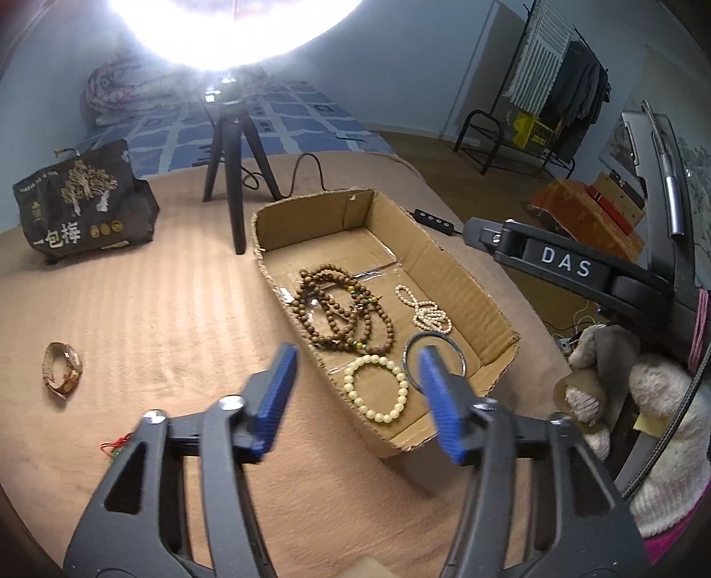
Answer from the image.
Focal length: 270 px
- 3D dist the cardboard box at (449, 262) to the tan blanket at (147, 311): 33 centimeters
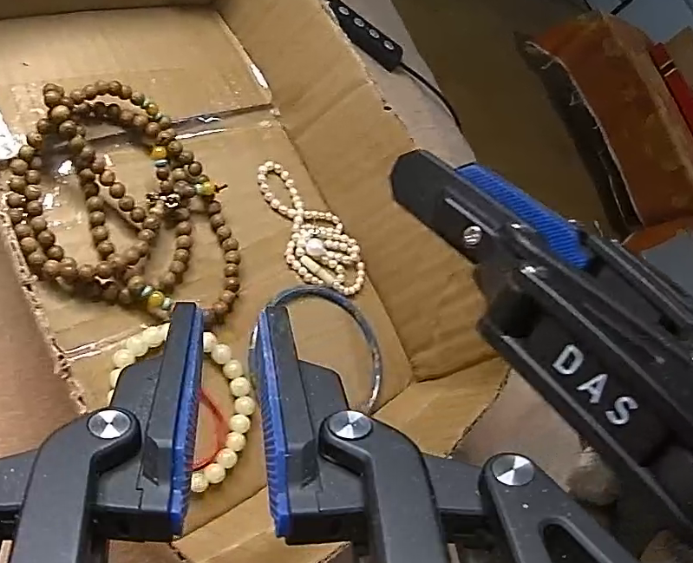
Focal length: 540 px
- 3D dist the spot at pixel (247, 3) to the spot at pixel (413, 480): 27 centimeters
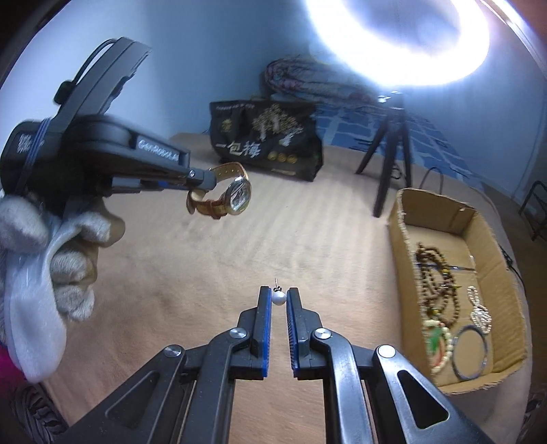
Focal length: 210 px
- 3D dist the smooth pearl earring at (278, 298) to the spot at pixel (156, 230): 27 centimeters
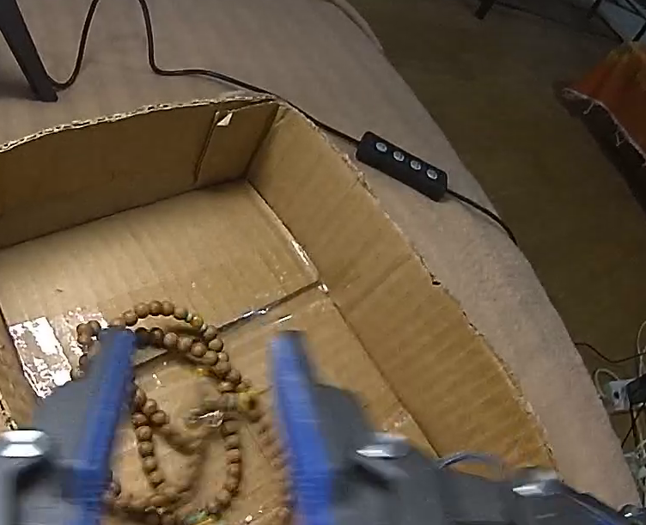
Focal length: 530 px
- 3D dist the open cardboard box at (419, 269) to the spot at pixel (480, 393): 6 centimeters
